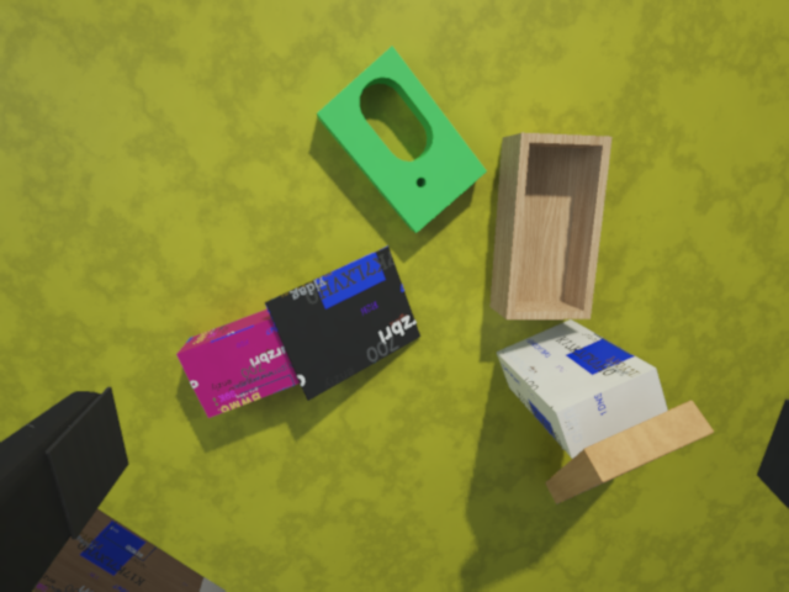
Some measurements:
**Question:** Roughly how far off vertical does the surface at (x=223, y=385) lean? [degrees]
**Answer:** 90

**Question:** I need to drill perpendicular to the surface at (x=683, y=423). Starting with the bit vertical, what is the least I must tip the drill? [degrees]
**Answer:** 42

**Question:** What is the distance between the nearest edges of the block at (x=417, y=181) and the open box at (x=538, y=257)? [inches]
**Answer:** 0.8

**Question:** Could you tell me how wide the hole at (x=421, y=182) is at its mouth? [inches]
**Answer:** 0.3

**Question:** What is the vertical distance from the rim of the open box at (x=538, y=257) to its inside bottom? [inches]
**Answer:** 1.4

